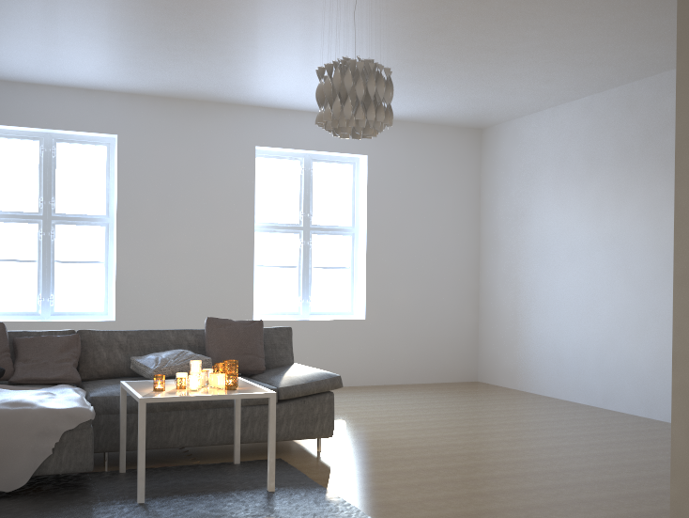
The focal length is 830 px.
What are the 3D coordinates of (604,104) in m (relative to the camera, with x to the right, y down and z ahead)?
(2.30, -1.36, 7.31)

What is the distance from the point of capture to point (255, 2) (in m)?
5.22

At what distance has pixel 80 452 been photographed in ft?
13.7

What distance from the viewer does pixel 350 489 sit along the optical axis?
4.26 metres

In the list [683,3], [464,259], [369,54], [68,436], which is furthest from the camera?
[464,259]

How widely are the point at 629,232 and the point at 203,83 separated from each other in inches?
153

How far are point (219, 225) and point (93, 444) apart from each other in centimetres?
407

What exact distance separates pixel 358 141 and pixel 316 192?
0.68 m

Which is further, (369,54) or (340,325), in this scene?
(340,325)

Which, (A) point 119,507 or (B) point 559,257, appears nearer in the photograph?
(A) point 119,507

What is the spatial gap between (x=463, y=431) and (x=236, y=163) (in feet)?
12.0

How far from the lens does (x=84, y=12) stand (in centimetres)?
550

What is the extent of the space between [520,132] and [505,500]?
17.1ft

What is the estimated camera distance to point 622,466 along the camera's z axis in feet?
15.9

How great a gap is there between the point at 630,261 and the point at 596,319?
66 centimetres

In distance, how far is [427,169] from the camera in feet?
29.4

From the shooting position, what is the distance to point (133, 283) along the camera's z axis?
7794mm

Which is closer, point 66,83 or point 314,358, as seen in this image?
point 66,83

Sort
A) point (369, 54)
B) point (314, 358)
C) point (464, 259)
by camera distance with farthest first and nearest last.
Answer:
point (464, 259) > point (314, 358) > point (369, 54)

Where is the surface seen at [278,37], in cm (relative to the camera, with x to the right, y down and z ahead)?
(-46, -156, 593)

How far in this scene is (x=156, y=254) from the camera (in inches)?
310

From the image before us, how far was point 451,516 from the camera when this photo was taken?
148 inches

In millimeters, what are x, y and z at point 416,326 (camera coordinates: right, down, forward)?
(771, 725, 8882)
